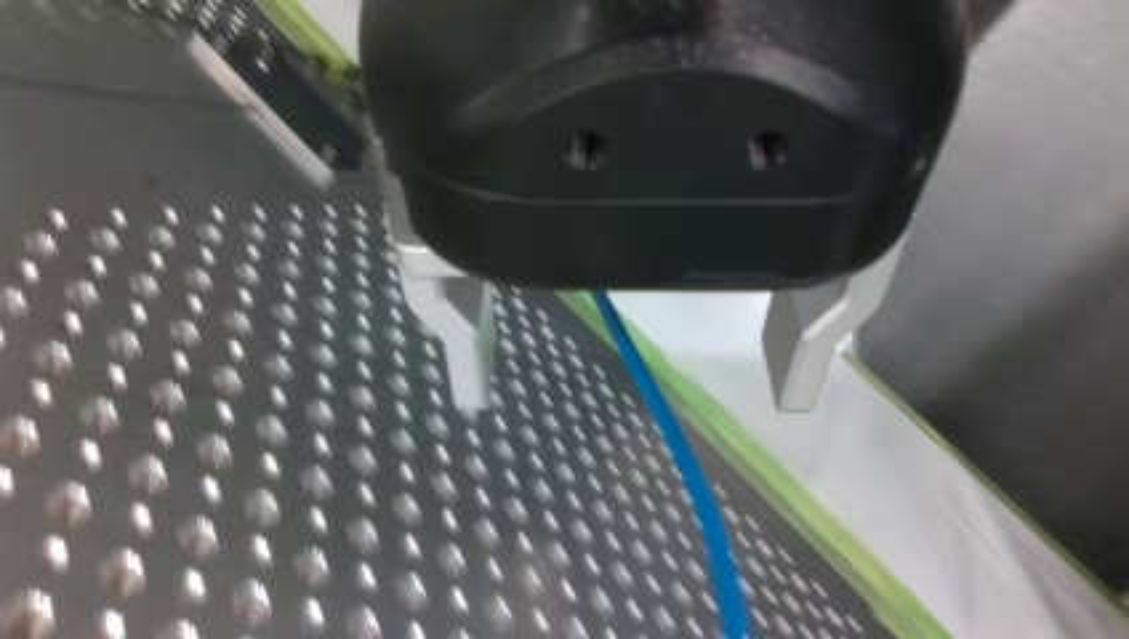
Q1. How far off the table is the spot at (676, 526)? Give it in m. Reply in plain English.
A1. Its height is 0.000 metres.

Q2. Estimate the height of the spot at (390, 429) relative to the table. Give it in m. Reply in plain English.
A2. It's 0.000 metres up.

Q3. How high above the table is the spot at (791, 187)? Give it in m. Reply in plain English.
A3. It's 0.153 metres up.

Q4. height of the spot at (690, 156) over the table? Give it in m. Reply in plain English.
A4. Its height is 0.150 metres.

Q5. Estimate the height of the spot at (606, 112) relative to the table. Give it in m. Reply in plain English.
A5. Its height is 0.149 metres.

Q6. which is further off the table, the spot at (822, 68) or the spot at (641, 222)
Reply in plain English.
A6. It's the spot at (822, 68).

